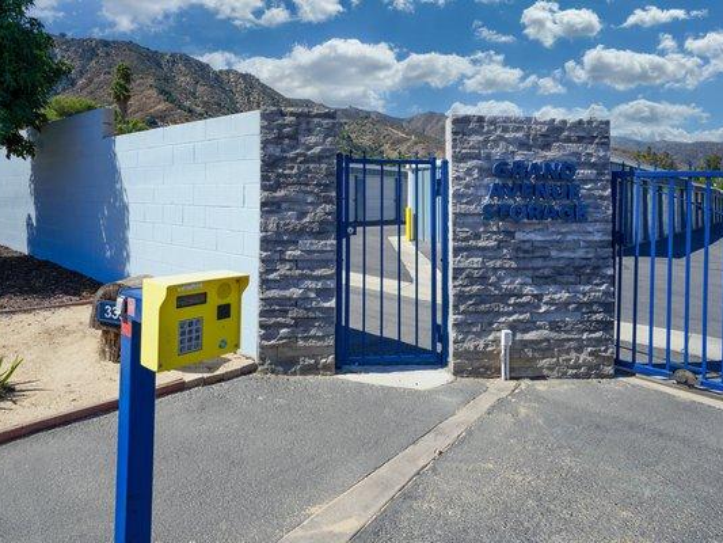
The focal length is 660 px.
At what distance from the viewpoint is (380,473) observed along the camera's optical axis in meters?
4.39

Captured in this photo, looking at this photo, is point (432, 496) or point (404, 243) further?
point (404, 243)

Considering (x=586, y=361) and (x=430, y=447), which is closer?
(x=430, y=447)

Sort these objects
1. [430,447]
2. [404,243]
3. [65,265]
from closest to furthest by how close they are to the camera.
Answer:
[430,447]
[65,265]
[404,243]

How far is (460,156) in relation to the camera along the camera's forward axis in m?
6.37

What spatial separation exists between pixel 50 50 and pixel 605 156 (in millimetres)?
10849

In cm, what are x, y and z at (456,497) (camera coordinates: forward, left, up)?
(405, -58, -138)

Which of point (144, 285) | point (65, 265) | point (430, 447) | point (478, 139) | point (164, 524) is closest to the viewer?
point (144, 285)

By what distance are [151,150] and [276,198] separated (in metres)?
3.65

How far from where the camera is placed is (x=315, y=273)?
21.2 ft

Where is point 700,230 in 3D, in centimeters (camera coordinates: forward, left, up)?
(3668, -1888, 230)

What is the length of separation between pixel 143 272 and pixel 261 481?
20.4ft

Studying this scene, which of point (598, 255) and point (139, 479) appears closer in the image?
point (139, 479)

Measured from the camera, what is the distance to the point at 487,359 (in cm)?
651

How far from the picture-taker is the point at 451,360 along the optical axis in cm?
656

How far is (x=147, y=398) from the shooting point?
9.09 ft

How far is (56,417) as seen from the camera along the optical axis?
519cm

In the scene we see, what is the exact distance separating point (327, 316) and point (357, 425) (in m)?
1.49

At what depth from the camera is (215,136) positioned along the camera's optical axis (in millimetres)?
7318

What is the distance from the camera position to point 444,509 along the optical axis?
3.90 m

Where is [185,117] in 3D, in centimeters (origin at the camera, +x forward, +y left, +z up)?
(7398, 1951, 1705)

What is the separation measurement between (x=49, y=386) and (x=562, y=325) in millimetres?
4892

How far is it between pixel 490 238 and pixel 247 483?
3.37m
